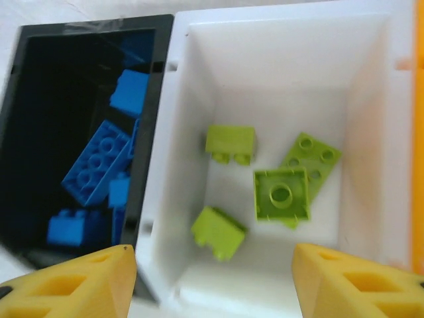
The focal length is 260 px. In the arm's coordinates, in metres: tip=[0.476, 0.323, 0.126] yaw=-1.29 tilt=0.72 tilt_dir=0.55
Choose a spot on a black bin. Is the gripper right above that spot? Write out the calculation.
Black bin: pixel (152, 132)
Spot straight below the gripper: (240, 242)
Offset right in the image ≈ -0.040 m
Offset up in the image ≈ 0.060 m
Image right, in the arm's axes = (cos(yaw), sin(yaw)) = (cos(-1.29), sin(-1.29)) = (0.277, -0.961)
Image up, in the arm's axes = (-sin(yaw), cos(yaw)) = (0.961, 0.277)
Move = offset right × image right + offset up × image up = -0.040 × (0.277, -0.961) + 0.060 × (0.961, 0.277) = (0.047, 0.055) m
Goal = tip + move = (0.476, 0.323) + (0.047, 0.055) = (0.523, 0.378) m
Length of the move = √(0.047² + 0.055²) = 0.072 m
Lined up (within 0.02 m)? 0.072 ≥ 0.02, so no
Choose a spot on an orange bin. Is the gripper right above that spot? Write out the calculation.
Orange bin: pixel (418, 132)
Spot straight below the gripper: (240, 242)
Offset right in the image ≈ 0.084 m
Offset up in the image ≈ 0.049 m
Image right, in the arm's axes = (cos(yaw), sin(yaw)) = (cos(-1.29), sin(-1.29)) = (0.277, -0.961)
Image up, in the arm's axes = (-sin(yaw), cos(yaw)) = (0.961, 0.277)
Move = offset right × image right + offset up × image up = 0.084 × (0.277, -0.961) + 0.049 × (0.961, 0.277) = (0.070, -0.067) m
Goal = tip + move = (0.476, 0.323) + (0.070, -0.067) = (0.546, 0.256) m
Length of the move = √(0.070² + (-0.067)²) = 0.097 m
Lined up (within 0.02 m)? 0.097 ≥ 0.02, so no
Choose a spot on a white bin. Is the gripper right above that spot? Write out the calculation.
White bin: pixel (198, 66)
Spot straight below the gripper: (240, 242)
Offset right in the image ≈ -0.019 m
Offset up in the image ≈ 0.111 m
Image right, in the arm's axes = (cos(yaw), sin(yaw)) = (cos(-1.29), sin(-1.29)) = (0.277, -0.961)
Image up, in the arm's axes = (-sin(yaw), cos(yaw)) = (0.961, 0.277)
Move = offset right × image right + offset up × image up = -0.019 × (0.277, -0.961) + 0.111 × (0.961, 0.277) = (0.101, 0.049) m
Goal = tip + move = (0.476, 0.323) + (0.101, 0.049) = (0.577, 0.372) m
Length of the move = √(0.101² + 0.049²) = 0.112 m
Lined up (within 0.02 m)? 0.112 ≥ 0.02, so no
